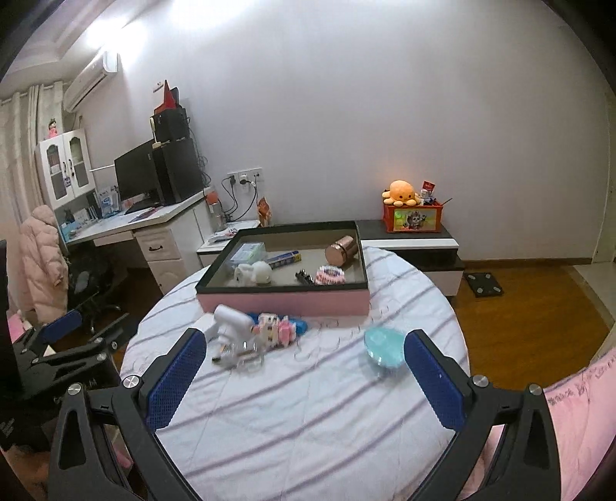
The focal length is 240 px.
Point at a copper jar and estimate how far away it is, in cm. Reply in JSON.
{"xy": [341, 249], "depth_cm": 44.7}
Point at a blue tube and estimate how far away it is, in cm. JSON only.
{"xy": [284, 259], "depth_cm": 49.3}
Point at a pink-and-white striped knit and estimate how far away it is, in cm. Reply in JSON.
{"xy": [330, 274], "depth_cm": 40.1}
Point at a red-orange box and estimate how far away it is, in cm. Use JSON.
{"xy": [412, 218], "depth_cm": 119.8}
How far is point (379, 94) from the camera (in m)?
1.055
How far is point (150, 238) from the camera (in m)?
1.132
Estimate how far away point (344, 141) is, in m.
1.241
